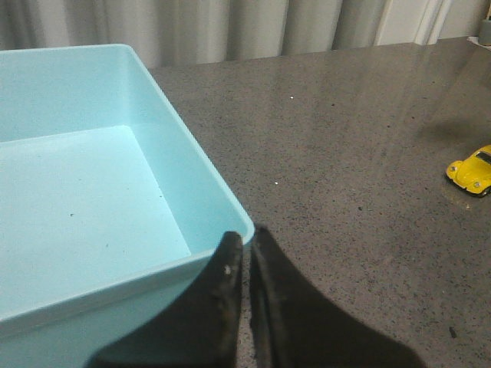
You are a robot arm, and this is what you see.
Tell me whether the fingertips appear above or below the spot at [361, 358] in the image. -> above
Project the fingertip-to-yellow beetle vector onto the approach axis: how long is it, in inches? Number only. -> 12
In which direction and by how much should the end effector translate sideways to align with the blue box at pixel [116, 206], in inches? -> left by 5
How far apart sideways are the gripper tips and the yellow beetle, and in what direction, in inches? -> right by 10
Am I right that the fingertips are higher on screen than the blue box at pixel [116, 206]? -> no
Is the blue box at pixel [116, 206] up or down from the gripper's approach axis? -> down
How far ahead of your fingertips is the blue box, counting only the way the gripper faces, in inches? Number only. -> 9
